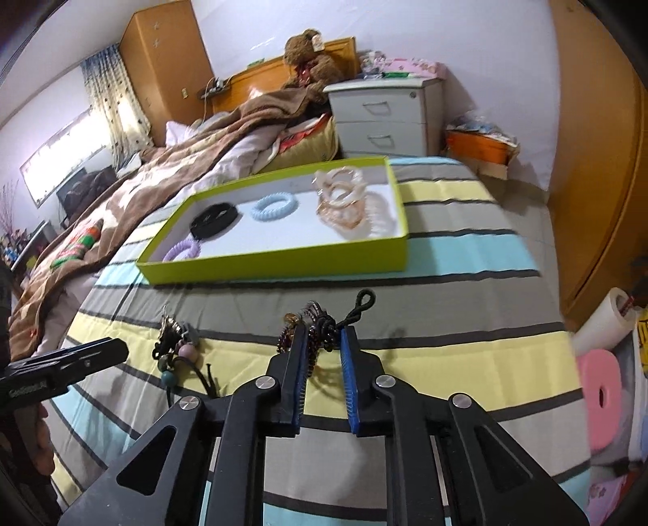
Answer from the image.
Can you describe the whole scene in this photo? A bedroom is seen from behind a dark gripper, which is holding a dark braided band over a cloth-covered surface. A shallow open box with several hair ties in it sits on the cloth, and another dark band with beads lies nearby. In the background are a bed with a teddy bear, a bedside cabinet, wooden wardrobes and a bright window.
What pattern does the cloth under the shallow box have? Multicoloured stripes
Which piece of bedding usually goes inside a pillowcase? A pillow
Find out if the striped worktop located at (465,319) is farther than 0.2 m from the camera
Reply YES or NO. NO
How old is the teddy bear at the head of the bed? Can't tell from the photo
